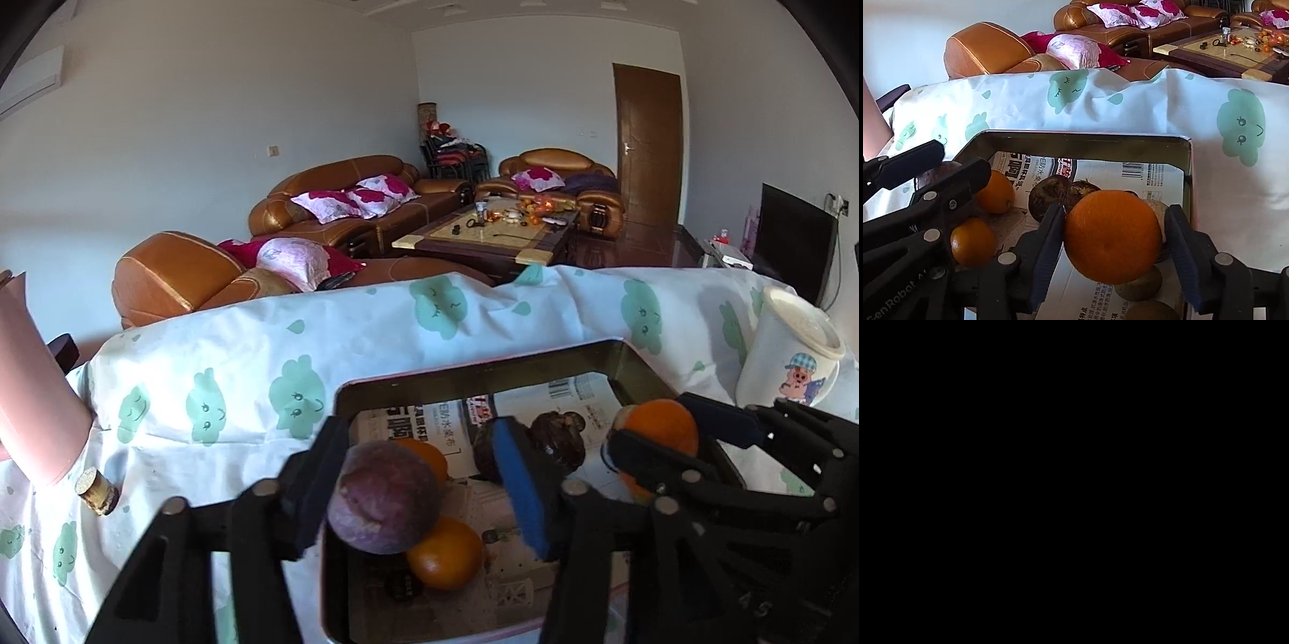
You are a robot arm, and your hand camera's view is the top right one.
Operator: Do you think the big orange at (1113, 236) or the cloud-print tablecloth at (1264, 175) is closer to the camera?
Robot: big orange
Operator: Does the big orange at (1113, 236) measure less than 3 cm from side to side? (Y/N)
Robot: N
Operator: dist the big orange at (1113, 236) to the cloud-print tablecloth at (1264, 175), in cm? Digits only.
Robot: 15.7
